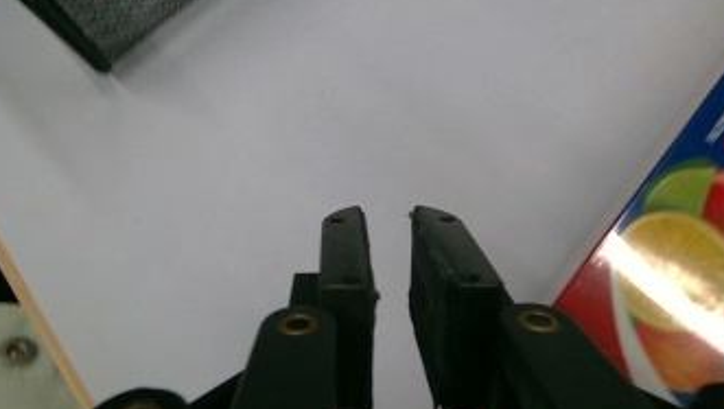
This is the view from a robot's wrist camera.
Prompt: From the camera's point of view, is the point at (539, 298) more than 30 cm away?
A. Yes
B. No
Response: B.

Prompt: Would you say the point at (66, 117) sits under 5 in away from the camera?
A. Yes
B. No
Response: B.

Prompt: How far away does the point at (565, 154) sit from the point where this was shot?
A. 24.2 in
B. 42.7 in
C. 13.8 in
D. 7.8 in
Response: D.

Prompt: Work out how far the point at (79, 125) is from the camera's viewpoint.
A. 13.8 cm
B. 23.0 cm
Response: B.

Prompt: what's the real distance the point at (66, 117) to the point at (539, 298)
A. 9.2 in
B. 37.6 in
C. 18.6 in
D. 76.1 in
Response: A.

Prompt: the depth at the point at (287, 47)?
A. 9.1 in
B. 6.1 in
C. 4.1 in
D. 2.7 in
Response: A.

